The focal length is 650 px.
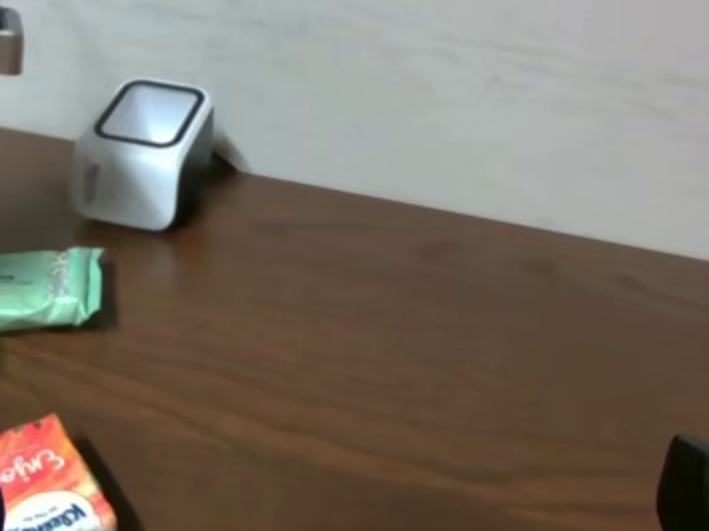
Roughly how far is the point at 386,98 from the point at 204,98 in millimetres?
162

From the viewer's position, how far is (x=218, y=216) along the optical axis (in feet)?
1.774

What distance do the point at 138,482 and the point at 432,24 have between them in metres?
0.428

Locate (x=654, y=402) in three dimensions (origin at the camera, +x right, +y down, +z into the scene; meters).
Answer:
(0.183, 0.084, 0.404)

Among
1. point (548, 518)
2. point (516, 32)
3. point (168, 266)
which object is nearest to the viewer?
point (548, 518)

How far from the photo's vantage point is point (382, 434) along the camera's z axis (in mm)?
345

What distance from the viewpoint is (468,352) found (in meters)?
0.422

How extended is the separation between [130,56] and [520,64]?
35.5 cm

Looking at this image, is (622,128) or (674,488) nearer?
(674,488)

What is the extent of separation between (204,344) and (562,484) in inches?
8.40

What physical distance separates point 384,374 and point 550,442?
0.326 feet

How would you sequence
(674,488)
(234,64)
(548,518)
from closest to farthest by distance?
(674,488), (548,518), (234,64)

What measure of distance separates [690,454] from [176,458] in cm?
26.4

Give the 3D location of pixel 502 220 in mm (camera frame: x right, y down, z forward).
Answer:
(137, -42, 612)

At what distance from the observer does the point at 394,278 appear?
49.3 cm

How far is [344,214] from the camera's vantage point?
57.8cm

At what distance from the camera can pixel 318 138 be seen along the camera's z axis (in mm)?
611

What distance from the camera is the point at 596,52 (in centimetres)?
53.9

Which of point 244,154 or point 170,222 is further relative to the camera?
point 244,154

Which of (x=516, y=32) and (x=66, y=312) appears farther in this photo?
(x=516, y=32)

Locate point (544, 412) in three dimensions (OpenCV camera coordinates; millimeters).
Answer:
(109, 85, 381)

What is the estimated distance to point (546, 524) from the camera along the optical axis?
1.013 feet

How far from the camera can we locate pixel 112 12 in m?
0.584
